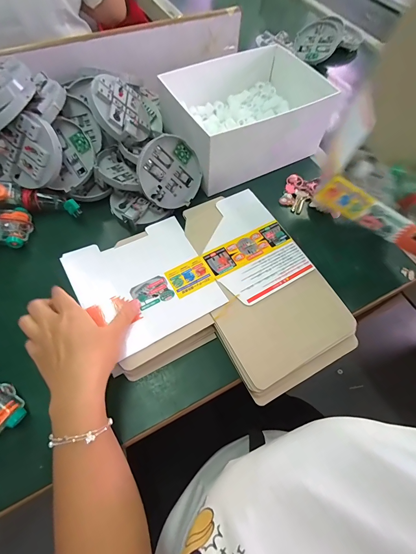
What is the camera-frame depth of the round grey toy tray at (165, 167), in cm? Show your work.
Opposite edges: (168, 133), (168, 209)
Real span parallel to the image plane ≈ 11.9 cm
Apparent span = 209 − 133 = 76 px
Focal length ≈ 290 px
Distance = focal length × real span ÷ apparent span = 290 × 11.9 ÷ 76 = 45.4 cm
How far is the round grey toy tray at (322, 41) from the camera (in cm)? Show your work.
Opposite edges: (338, 18), (301, 59)
Real span parallel to the image plane ≈ 14.2 cm
Apparent span = √((338 − 301)² + (59 − 18)²) = 55 px
Distance = focal length × real span ÷ apparent span = 290 × 14.2 ÷ 55 = 74.9 cm
